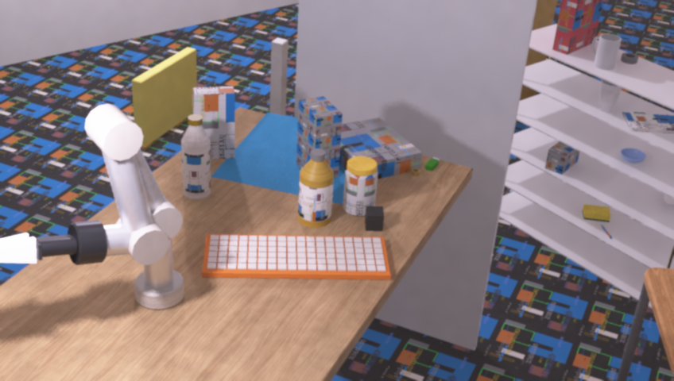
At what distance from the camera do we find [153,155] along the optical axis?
3.806 meters

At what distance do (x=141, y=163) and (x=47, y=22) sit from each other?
330.0 centimetres

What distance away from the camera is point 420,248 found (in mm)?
1908

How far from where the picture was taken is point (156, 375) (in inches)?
59.44

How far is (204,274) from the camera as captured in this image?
5.711 ft

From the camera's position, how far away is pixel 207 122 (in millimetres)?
2087

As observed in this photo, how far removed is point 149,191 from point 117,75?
120.77 inches

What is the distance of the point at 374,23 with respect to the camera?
8.210ft

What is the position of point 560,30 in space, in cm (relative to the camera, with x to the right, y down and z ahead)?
(75.5, -54.1, 312.5)

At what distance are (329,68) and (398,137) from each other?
52.2 cm

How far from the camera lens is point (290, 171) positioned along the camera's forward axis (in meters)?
2.112

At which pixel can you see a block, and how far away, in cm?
(374, 218), 190.2 cm

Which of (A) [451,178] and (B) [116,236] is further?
(A) [451,178]

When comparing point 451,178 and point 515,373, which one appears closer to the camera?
point 451,178

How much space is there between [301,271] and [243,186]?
1.165 ft

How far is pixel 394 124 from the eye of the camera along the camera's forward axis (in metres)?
2.619

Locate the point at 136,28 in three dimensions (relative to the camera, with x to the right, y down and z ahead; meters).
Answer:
(-1.053, -0.849, 4.858)

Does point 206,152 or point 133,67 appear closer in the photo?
point 206,152
